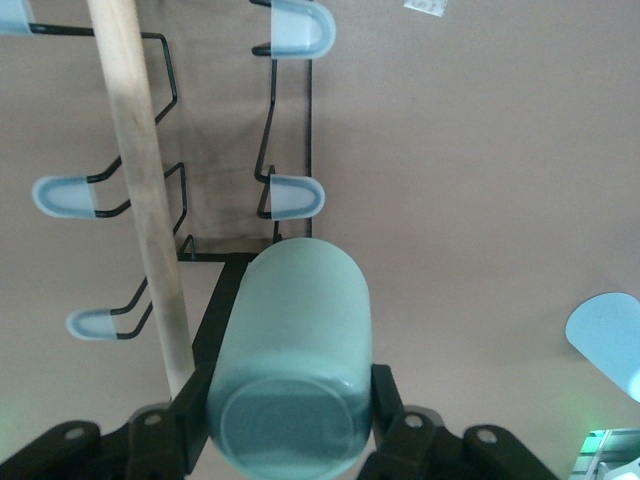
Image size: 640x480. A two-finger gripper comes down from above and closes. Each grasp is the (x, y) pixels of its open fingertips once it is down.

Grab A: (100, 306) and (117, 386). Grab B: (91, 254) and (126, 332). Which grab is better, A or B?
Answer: B

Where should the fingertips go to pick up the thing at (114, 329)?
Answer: [[122, 264], [129, 322]]

